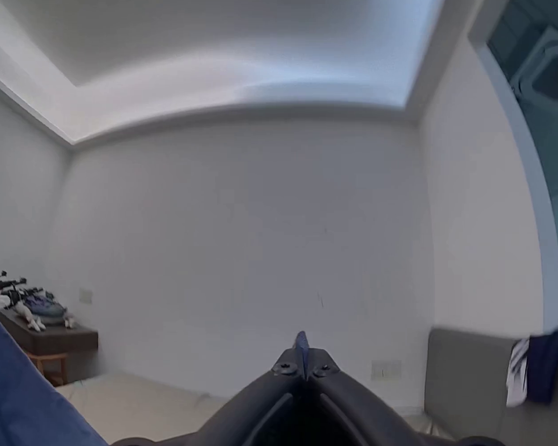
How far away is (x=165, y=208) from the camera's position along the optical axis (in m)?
1.811

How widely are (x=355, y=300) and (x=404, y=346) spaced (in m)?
0.406

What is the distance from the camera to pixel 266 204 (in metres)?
1.680

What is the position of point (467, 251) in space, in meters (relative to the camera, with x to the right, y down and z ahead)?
(0.915, 0.123, 0.996)

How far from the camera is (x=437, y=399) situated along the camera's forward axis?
89.8 centimetres

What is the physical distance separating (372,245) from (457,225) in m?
0.531

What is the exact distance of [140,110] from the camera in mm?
1783

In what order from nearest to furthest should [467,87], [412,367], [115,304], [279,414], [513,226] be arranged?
[279,414] < [513,226] < [467,87] < [412,367] < [115,304]

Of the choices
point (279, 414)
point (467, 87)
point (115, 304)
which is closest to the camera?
point (279, 414)

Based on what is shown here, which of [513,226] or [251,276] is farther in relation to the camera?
[251,276]

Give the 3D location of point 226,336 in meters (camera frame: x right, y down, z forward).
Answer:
(-0.325, 0.672, 1.393)

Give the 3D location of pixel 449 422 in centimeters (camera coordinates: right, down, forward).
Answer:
(76.1, 90.3, 71.9)

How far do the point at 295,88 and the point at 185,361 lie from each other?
1.905 m

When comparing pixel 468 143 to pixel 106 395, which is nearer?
pixel 468 143

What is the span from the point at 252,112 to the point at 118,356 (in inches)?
79.91

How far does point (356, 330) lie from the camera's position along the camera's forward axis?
1296 millimetres

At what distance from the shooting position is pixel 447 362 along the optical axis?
0.904 metres

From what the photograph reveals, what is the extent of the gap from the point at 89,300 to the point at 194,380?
1141mm

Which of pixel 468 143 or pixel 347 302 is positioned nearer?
pixel 468 143

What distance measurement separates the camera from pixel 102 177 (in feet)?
6.752

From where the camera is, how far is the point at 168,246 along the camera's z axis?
1.695 m

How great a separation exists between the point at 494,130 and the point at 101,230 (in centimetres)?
271.5

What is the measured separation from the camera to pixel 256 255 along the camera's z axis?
5.151ft
